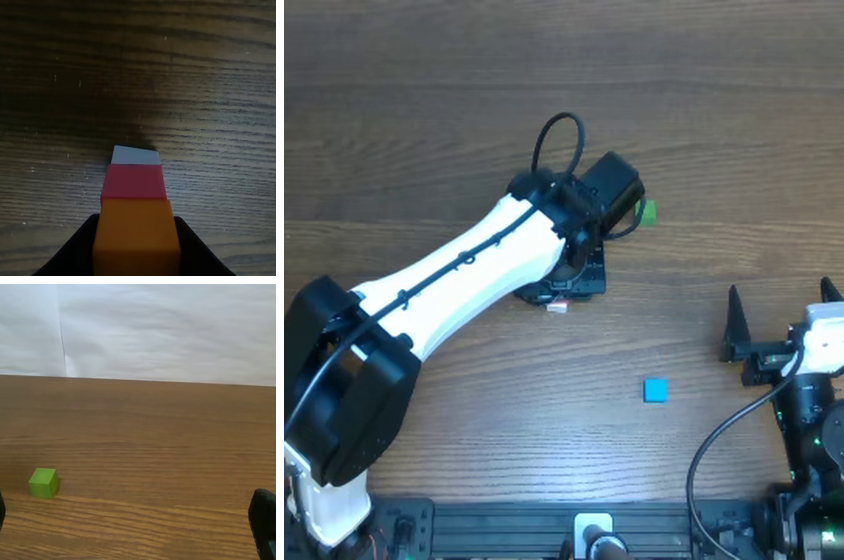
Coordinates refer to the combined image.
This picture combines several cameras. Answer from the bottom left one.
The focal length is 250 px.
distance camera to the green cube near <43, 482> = 0.305m
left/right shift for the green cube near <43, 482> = 0.111m left
